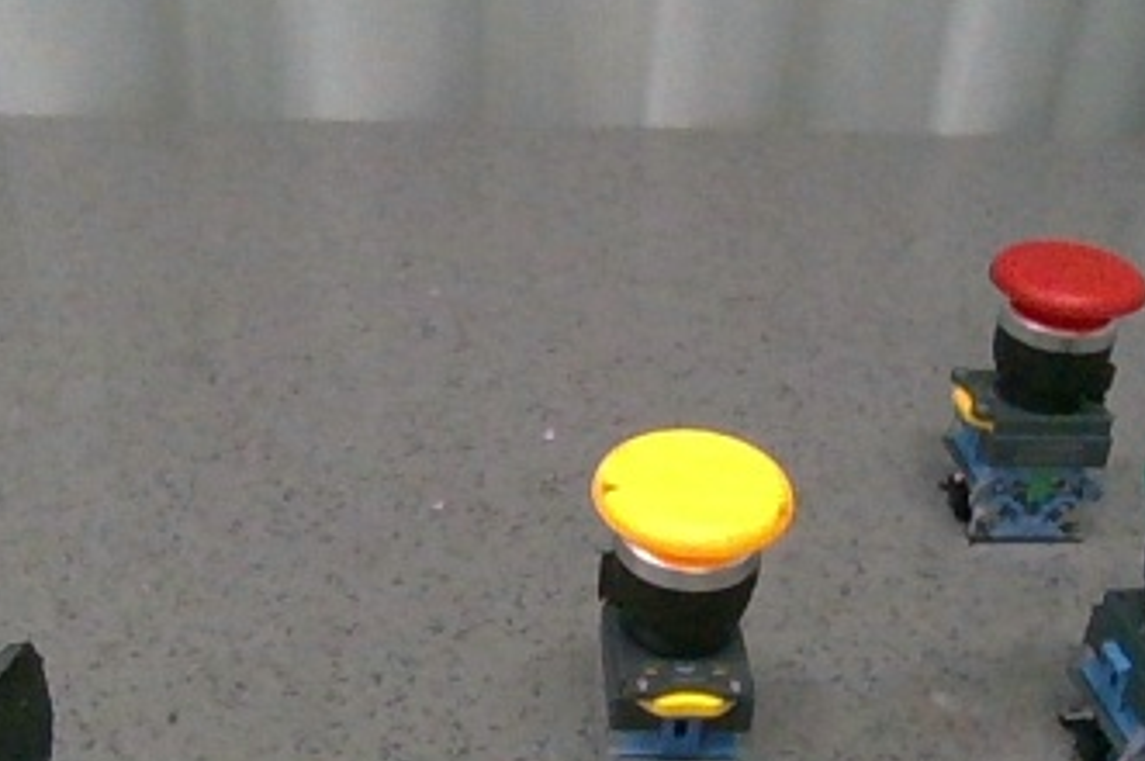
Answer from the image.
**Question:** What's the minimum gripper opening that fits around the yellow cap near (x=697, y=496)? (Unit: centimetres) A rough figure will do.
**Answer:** 4 centimetres

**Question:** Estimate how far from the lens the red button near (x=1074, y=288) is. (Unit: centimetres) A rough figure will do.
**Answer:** Depth: 34 centimetres.

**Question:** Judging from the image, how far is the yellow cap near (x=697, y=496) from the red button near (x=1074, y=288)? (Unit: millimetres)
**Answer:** About 136 millimetres apart.

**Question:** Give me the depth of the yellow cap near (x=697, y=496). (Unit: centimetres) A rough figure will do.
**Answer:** It's roughly 27 centimetres from the lens.

